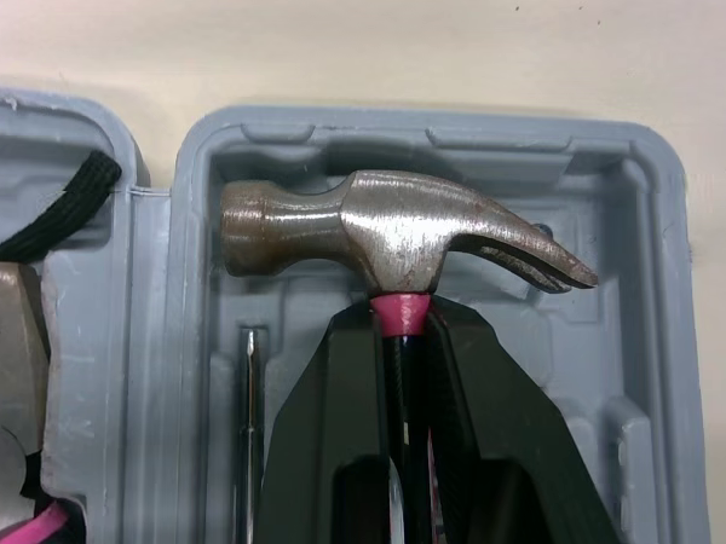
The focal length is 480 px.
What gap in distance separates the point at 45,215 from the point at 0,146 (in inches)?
0.78

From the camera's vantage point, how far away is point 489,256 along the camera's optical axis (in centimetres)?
9.8

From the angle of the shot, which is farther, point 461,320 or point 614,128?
point 614,128

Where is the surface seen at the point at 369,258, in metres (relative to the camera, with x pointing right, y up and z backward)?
(0.001, 0.003, -0.093)

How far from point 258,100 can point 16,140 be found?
0.188 feet

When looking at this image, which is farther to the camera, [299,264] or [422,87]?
[422,87]

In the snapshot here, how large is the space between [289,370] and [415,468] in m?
0.036

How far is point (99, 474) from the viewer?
102 millimetres

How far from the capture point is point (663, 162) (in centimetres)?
11.1

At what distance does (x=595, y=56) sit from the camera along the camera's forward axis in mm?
136

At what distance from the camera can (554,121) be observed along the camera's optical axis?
4.39 inches

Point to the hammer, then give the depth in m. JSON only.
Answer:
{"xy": [396, 242], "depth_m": 0.093}

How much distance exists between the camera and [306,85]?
0.130 metres

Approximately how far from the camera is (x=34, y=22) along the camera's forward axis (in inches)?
5.04

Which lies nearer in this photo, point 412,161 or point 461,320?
point 461,320

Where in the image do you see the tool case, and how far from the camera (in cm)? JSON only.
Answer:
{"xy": [674, 343], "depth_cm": 10.8}

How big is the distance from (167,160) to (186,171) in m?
0.024

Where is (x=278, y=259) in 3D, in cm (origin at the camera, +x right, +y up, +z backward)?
(-1.7, 0.3, -9.8)

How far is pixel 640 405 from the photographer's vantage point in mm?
112
